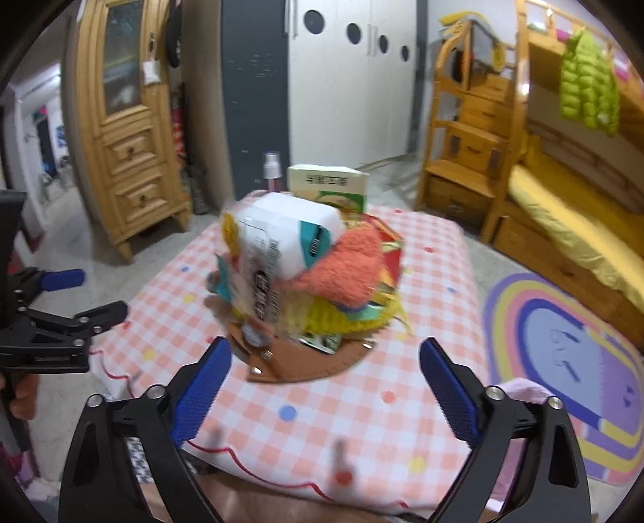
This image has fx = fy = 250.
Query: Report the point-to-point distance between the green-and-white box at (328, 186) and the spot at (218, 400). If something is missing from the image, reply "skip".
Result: 22.9 centimeters
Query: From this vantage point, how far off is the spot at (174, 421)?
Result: 5.7 centimeters
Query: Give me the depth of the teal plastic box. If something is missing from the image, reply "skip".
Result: skip
